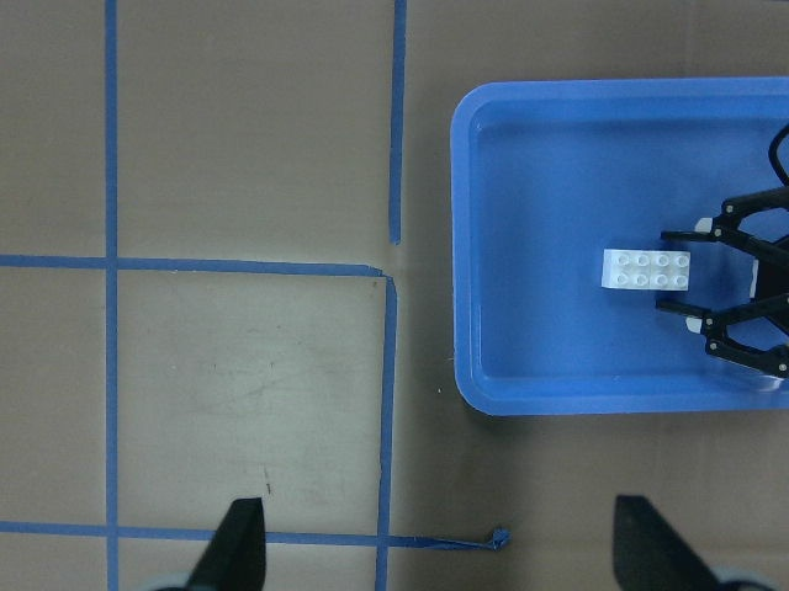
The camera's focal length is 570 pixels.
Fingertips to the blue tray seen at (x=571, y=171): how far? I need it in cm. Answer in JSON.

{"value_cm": 38.5}

